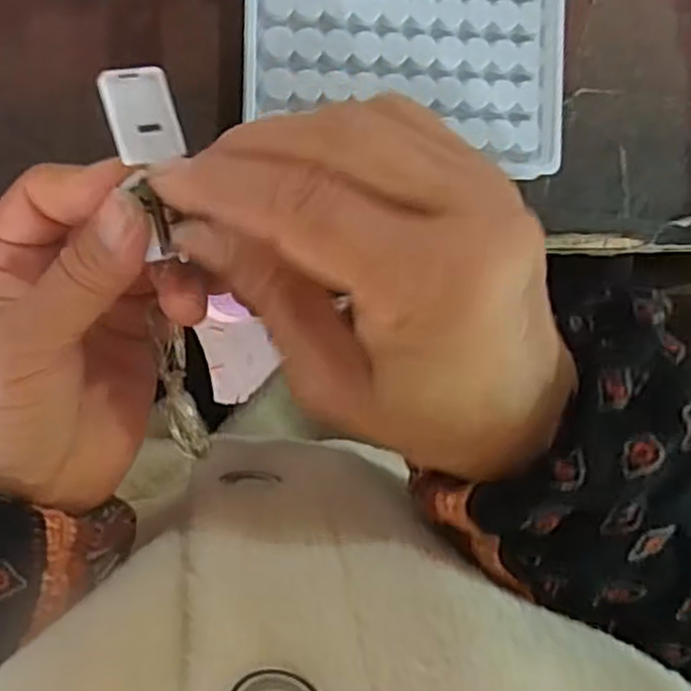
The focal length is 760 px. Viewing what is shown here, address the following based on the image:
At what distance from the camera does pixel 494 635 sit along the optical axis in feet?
0.72

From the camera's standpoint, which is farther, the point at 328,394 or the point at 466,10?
the point at 466,10

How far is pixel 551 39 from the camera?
0.32 m

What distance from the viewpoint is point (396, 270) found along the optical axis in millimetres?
181

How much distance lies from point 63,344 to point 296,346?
0.220ft

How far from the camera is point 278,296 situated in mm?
202

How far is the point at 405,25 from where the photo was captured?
0.30m

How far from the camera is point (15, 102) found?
274 mm

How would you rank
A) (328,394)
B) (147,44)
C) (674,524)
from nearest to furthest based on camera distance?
(328,394) < (674,524) < (147,44)

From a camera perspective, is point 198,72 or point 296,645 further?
point 198,72

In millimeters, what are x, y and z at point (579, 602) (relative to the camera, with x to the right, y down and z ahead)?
(66, 74, 247)

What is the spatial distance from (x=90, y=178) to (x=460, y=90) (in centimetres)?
16.4

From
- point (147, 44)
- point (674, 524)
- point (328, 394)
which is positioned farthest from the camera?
point (147, 44)

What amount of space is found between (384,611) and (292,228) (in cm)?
11.3

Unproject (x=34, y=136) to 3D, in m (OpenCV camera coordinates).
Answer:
(-0.122, -0.082, 0.278)

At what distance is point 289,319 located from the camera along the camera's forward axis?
0.20m

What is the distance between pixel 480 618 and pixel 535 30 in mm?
227

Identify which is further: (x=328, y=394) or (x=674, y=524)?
(x=674, y=524)

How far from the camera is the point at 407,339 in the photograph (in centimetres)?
19.0

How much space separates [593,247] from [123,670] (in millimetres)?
260

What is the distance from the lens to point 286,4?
0.28 m

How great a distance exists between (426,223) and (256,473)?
0.518 feet

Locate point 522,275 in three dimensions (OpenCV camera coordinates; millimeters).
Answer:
(41, -18, 192)
